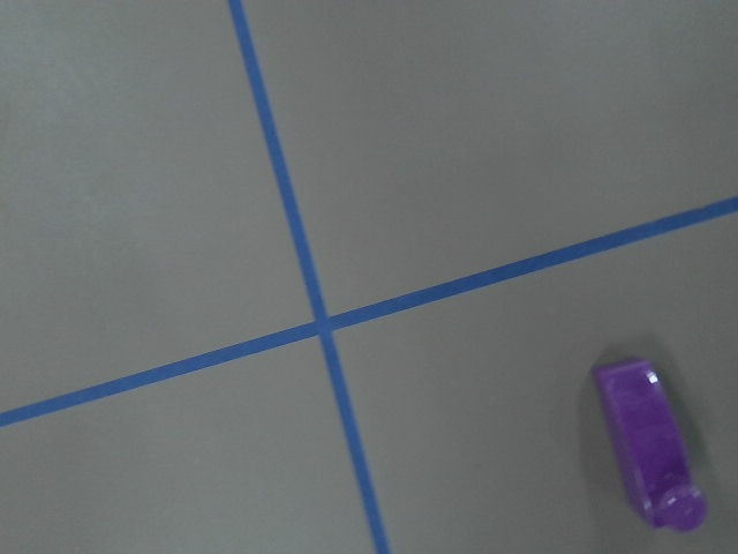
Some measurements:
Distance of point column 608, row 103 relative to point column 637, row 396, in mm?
The distance is about 196 mm.
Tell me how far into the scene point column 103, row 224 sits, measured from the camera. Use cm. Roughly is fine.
Maybe 40 cm.
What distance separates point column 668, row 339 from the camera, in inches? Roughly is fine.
It's roughly 14 in from the lens.
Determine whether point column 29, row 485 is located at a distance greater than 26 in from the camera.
Nope
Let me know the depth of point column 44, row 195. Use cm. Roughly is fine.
I'd say 40 cm.
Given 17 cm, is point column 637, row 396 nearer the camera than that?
Nope
